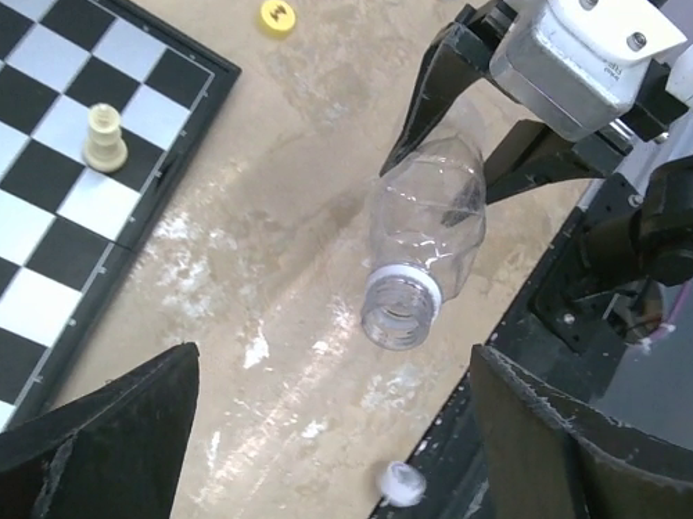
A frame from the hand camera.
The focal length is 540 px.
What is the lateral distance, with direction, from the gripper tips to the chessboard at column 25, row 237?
Left 7.4 inches
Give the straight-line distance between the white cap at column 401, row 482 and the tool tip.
Approx. 10.4 inches
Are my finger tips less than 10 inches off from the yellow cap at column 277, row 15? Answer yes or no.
No
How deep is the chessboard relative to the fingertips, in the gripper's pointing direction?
Approx. 5.6 inches
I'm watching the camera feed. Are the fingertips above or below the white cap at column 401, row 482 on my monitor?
Above
